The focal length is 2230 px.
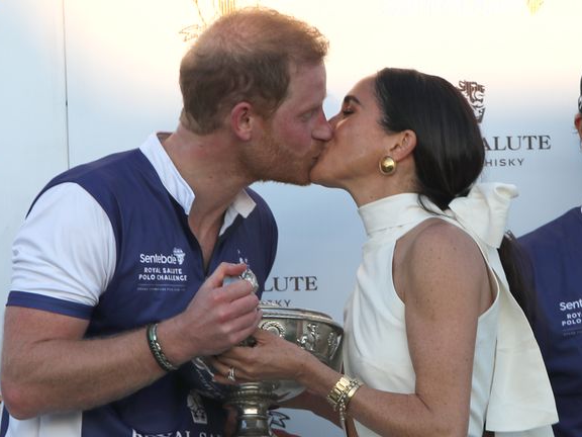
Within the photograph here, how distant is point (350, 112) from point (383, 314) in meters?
0.79

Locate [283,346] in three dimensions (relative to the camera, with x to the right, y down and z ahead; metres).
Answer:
(-0.02, 0.30, 5.29)

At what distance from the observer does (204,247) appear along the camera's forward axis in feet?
19.7

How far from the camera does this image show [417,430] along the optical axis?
16.8 feet

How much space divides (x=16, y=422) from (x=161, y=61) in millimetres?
1778

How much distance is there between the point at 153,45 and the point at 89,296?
1846 millimetres

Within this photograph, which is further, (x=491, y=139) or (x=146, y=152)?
(x=491, y=139)

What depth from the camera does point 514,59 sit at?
7.19 metres

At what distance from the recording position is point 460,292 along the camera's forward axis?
5174 millimetres

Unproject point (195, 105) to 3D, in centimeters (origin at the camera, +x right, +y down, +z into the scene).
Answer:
(-26, -30, 597)

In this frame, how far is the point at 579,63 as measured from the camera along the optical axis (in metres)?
7.22

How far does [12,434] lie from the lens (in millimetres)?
5676

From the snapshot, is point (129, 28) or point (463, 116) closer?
point (463, 116)

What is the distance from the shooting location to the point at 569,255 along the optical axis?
6.90 m

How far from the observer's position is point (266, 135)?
6.01 metres

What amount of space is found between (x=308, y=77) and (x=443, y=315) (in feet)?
3.69

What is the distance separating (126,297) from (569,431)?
5.64 feet

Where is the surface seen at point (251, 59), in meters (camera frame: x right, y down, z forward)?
(-0.10, -0.42, 5.86)

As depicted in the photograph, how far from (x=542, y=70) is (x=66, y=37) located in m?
1.54

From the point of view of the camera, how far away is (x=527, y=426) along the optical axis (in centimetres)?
544

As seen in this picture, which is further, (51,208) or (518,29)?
(518,29)
